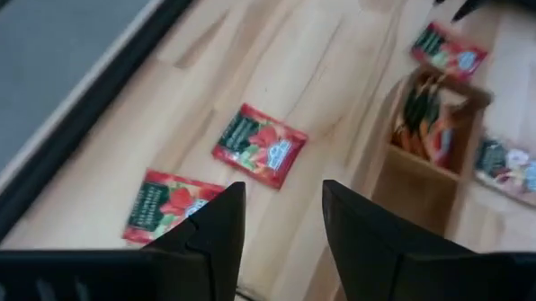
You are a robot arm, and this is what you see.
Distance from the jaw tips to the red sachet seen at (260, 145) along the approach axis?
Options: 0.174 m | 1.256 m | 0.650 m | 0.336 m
0.174 m
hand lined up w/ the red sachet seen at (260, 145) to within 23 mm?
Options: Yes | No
No
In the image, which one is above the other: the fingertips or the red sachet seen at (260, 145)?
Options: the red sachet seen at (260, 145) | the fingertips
the red sachet seen at (260, 145)
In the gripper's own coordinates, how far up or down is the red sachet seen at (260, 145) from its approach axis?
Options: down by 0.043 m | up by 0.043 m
down by 0.043 m
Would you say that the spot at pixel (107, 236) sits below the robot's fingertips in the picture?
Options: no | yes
yes
